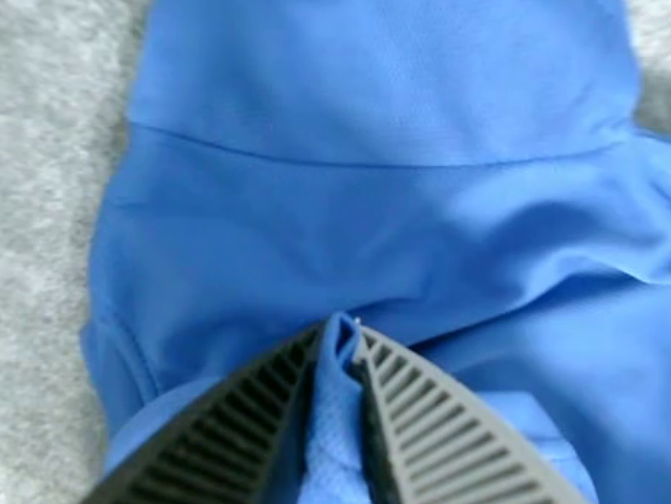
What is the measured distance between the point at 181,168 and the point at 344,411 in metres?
0.089

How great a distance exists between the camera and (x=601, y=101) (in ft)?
0.543

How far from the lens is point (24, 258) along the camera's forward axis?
0.642 ft

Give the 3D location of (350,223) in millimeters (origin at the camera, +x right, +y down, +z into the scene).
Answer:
(4, -8, 178)

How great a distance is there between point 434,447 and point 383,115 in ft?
0.318

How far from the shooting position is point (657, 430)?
19.9cm

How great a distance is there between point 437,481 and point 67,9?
14.5cm

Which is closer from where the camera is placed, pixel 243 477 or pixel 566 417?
pixel 243 477

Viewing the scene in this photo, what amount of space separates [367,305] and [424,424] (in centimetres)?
8.0

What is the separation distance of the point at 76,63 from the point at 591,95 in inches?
5.20

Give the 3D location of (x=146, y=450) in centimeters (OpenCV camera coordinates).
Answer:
(-2.6, 2.7, 9.3)

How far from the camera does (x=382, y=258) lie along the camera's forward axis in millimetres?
179

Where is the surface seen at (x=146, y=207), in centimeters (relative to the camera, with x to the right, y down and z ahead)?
(-5.1, -1.2, 18.0)

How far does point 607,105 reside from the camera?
0.166 m

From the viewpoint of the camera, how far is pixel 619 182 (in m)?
0.174

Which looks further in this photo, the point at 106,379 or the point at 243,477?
the point at 106,379

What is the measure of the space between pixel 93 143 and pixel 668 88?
0.155 metres

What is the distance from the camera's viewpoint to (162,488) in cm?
8.7

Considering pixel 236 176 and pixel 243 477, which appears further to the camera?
pixel 236 176

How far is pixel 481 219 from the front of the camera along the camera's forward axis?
6.92 inches

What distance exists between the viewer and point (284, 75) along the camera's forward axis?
0.545 ft
